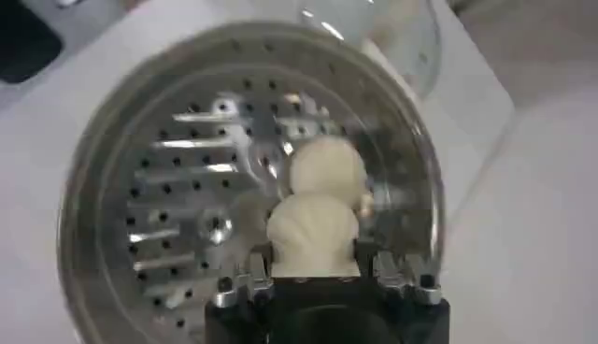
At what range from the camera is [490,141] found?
0.635 m

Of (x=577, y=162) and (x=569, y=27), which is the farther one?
(x=569, y=27)

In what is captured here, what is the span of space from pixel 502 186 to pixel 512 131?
0.142 meters

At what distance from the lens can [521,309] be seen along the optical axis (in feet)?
1.286

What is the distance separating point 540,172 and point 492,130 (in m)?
0.178

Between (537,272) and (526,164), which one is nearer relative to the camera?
(537,272)

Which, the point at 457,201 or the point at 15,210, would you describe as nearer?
the point at 15,210

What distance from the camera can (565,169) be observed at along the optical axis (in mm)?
469

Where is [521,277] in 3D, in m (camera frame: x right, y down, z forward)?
(0.306, 0.140, 0.418)

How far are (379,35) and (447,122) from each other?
0.720ft

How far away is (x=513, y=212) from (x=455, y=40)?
363 millimetres

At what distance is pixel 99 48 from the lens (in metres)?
0.363

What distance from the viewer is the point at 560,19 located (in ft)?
2.381

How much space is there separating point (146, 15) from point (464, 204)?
604 millimetres

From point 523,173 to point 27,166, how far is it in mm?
709

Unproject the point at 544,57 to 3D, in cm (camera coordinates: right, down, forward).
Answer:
(54.7, -26.7, 67.7)

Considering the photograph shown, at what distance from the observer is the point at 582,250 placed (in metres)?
0.383

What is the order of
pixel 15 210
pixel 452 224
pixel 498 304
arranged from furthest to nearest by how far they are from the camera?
pixel 452 224, pixel 498 304, pixel 15 210

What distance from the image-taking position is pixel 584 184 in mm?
433

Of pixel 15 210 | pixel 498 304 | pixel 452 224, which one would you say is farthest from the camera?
pixel 452 224

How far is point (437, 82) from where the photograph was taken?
1.983 feet

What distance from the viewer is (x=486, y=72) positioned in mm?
660

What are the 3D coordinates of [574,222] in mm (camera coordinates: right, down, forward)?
(373, 62, 412)
